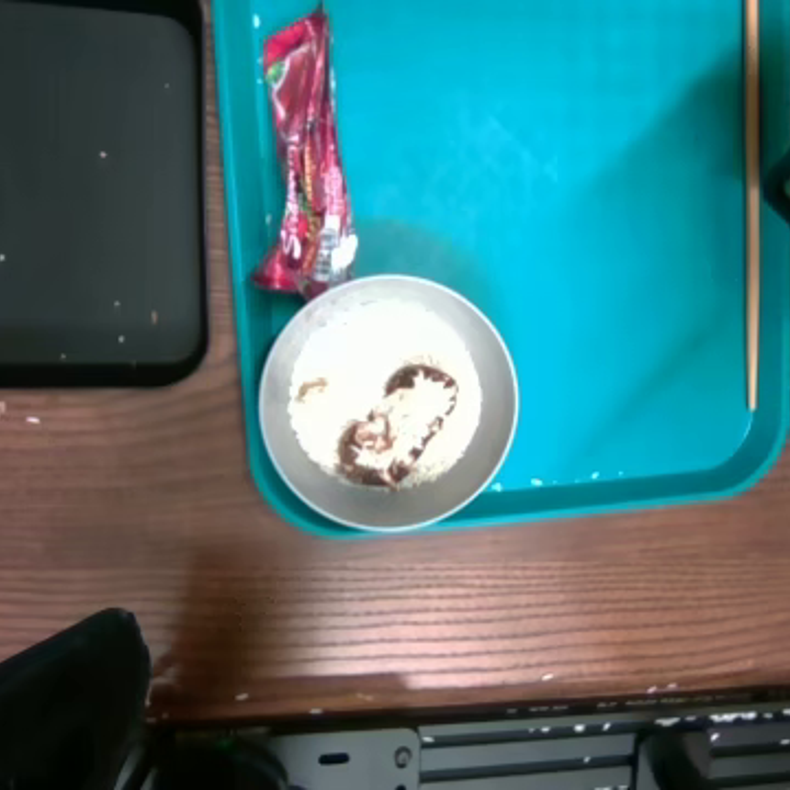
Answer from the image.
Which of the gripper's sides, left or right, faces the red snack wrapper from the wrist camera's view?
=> left
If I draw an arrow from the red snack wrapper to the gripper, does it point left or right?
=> right
